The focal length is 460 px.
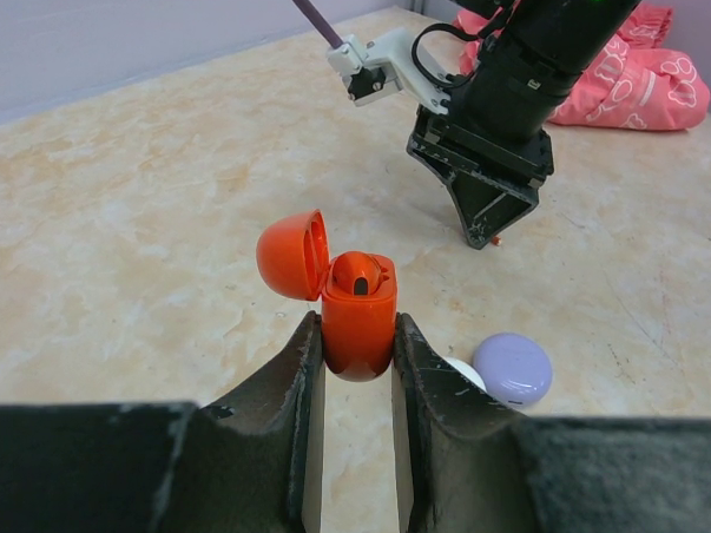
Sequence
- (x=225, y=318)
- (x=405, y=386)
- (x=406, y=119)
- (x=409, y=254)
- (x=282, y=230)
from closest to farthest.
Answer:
(x=405, y=386) < (x=282, y=230) < (x=225, y=318) < (x=409, y=254) < (x=406, y=119)

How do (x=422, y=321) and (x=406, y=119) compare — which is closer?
(x=422, y=321)

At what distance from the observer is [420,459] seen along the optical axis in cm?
7.6

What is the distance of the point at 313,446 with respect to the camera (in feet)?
0.32

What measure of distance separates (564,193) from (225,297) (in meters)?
0.34

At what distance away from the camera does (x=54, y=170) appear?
43.9 centimetres

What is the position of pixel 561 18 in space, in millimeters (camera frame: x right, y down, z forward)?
(112, -135, 246)

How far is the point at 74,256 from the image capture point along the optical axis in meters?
0.36

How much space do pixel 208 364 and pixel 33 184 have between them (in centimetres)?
27.4

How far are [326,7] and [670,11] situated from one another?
496mm

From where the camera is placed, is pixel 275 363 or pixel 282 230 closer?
pixel 275 363

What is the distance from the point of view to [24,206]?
401 mm

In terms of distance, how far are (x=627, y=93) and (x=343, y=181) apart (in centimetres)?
34.3

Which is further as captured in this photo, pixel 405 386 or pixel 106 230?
pixel 106 230

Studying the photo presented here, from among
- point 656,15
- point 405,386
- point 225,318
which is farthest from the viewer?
point 656,15

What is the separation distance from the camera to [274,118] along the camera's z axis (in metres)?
0.53

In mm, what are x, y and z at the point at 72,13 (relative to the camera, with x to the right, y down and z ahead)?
(-310, -277, 501)

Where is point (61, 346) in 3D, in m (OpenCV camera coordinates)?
(-0.195, 0.053, 0.304)

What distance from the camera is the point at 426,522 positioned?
7.3cm

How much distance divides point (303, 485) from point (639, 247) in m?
0.41

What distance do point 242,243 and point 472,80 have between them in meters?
0.21

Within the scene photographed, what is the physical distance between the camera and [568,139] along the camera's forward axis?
0.53 m

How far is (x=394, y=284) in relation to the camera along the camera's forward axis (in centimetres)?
12.3
